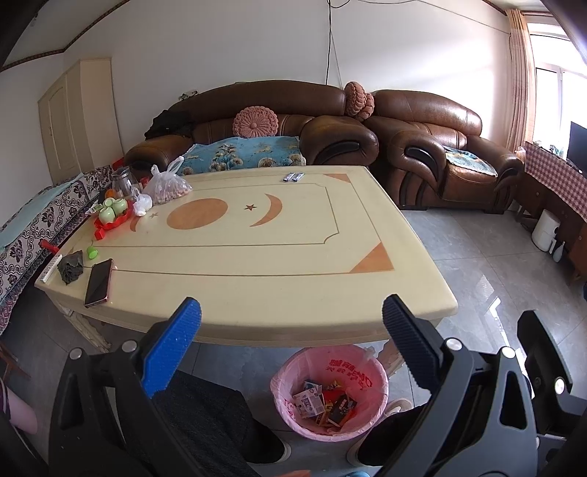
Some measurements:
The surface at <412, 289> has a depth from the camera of 39 cm.
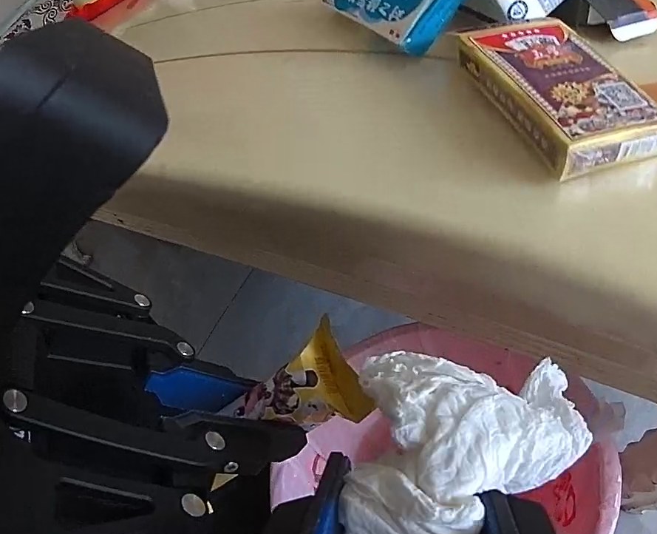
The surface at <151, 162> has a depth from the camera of 25 cm.
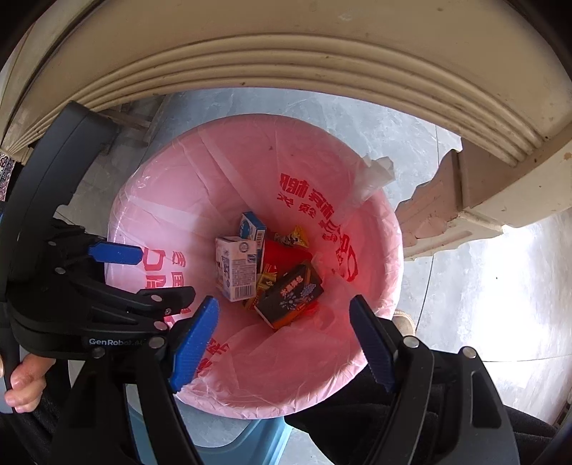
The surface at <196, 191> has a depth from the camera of 24 cm.
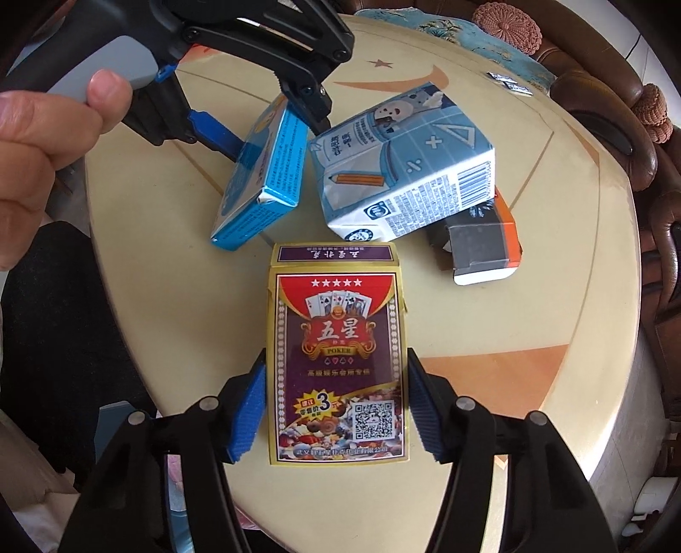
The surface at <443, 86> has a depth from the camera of 24 cm.
